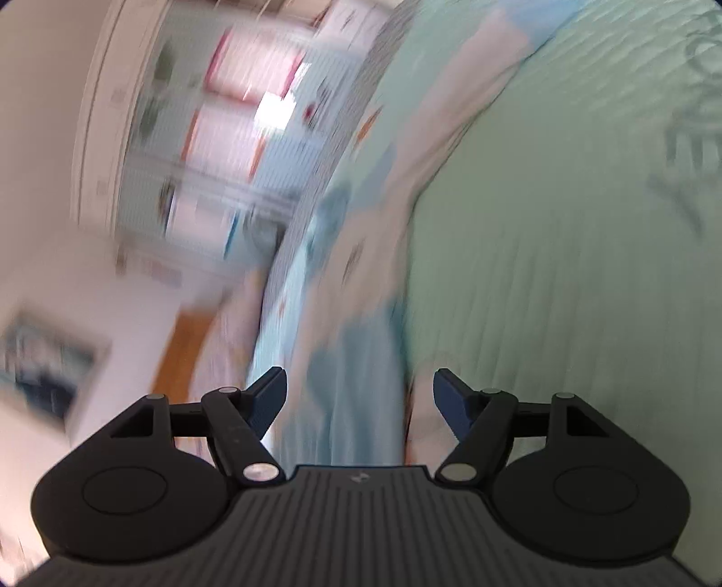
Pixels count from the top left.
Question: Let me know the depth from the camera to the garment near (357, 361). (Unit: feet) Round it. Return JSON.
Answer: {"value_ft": 1}

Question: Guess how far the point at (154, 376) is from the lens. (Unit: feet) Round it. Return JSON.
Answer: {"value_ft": 6}

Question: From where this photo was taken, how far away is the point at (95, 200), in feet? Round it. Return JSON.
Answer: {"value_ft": 7}

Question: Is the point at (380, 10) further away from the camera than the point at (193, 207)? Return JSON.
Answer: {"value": false}

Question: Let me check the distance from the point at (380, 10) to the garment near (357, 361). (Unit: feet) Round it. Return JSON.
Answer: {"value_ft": 8}

